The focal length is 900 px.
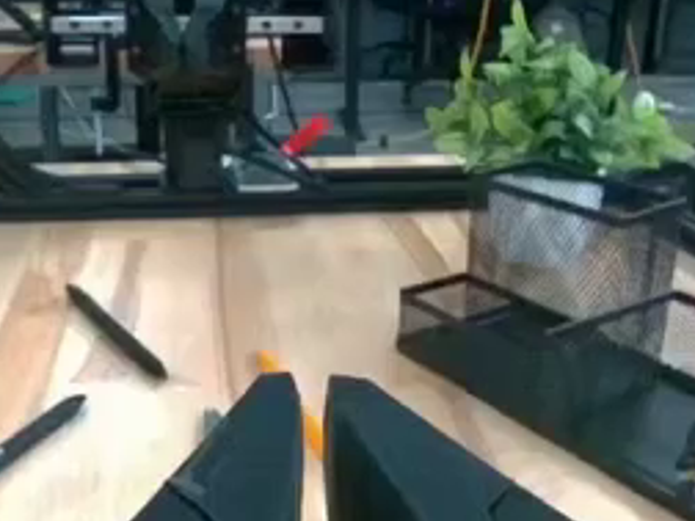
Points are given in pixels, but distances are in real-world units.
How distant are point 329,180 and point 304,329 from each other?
27.5 centimetres

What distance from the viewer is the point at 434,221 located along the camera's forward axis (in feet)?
2.467

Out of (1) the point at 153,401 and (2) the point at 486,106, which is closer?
(1) the point at 153,401

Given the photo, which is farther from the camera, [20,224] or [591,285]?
[20,224]

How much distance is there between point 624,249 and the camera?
18.48 inches

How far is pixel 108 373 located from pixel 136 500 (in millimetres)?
118

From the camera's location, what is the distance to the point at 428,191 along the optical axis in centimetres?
78.3

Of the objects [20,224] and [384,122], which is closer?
[20,224]

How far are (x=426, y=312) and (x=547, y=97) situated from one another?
0.602ft

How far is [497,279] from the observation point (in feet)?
1.736

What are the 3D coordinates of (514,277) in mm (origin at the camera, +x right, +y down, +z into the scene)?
(92, 9, 521)

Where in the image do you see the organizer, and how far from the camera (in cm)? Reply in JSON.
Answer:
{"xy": [577, 332], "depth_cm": 44.4}

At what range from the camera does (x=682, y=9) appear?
467.5 centimetres

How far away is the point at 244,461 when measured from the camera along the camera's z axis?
0.079 metres

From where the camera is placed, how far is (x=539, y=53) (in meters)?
0.613

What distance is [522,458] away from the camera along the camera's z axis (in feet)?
1.406

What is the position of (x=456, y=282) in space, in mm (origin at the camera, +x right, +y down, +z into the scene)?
(62, 13, 538)

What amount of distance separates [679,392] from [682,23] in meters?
4.637
